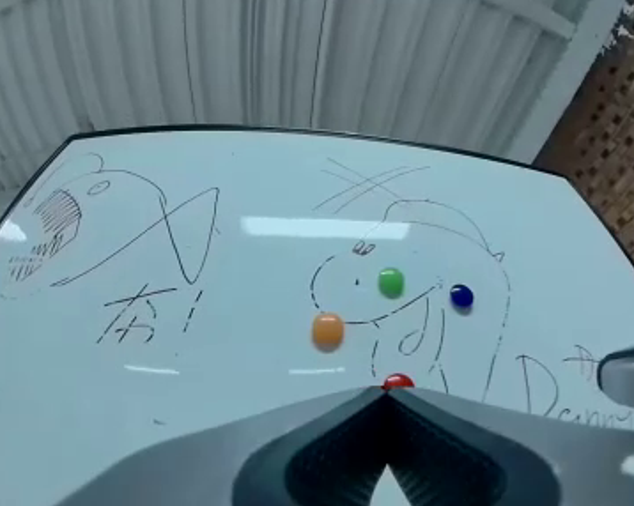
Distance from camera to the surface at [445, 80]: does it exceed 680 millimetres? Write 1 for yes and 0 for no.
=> 1
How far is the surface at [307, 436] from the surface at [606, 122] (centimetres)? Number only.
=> 163.5
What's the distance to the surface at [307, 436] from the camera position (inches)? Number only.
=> 2.5
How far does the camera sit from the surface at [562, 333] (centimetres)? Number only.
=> 23.7
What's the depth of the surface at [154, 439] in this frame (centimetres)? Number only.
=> 18.2
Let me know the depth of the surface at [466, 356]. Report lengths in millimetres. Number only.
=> 228
